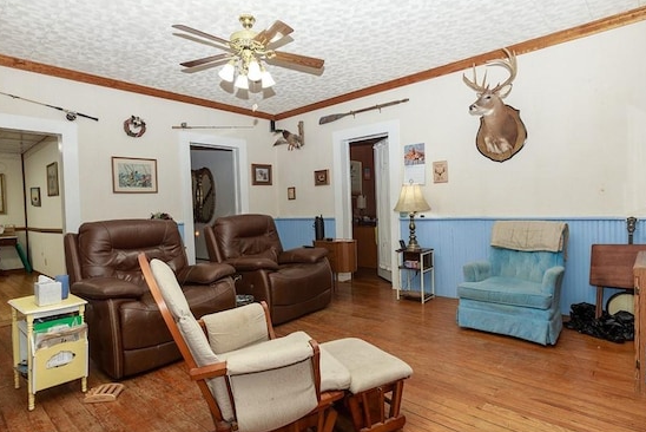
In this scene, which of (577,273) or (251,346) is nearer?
(251,346)

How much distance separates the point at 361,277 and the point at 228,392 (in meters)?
4.27

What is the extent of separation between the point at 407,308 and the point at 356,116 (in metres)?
2.58

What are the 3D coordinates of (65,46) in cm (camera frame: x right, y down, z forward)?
(-229, -150, 330)

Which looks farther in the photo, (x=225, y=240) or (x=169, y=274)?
(x=225, y=240)

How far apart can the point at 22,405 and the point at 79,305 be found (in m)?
0.63

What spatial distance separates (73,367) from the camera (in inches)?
85.9

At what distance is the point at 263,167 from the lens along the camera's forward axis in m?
5.84

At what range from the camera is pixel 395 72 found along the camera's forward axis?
420cm

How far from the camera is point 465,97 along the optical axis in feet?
12.8

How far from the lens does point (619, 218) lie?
308 cm

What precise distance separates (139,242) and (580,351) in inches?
140

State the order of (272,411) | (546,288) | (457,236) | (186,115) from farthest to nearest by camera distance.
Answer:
1. (186,115)
2. (457,236)
3. (546,288)
4. (272,411)

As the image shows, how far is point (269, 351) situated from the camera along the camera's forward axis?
1370 mm

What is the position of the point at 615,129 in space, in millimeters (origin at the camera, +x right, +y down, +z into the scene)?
(2478, -730, 3108)

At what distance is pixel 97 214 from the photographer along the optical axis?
13.5 ft

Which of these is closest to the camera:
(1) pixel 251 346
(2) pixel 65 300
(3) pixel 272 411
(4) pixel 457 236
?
(3) pixel 272 411

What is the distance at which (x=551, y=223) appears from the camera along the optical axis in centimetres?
318

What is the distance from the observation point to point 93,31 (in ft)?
9.91

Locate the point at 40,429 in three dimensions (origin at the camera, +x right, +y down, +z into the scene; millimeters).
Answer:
(-1463, 1104, 1878)

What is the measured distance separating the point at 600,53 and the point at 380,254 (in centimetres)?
342

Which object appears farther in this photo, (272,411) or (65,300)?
(65,300)

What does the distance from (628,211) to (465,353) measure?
6.17 feet
